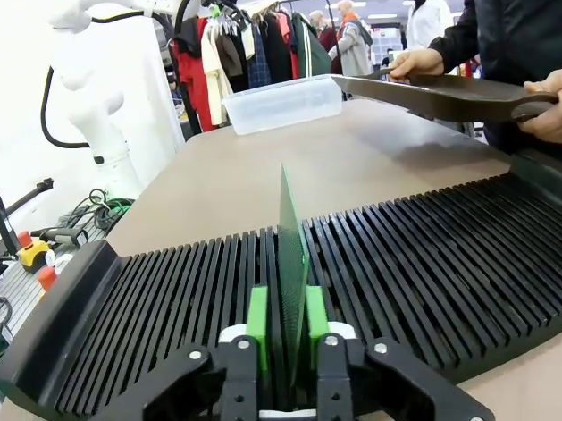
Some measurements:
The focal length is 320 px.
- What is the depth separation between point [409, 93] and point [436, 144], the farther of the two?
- About 4.5 inches
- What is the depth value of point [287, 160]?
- About 21.2 inches
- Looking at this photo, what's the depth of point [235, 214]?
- About 14.8 inches
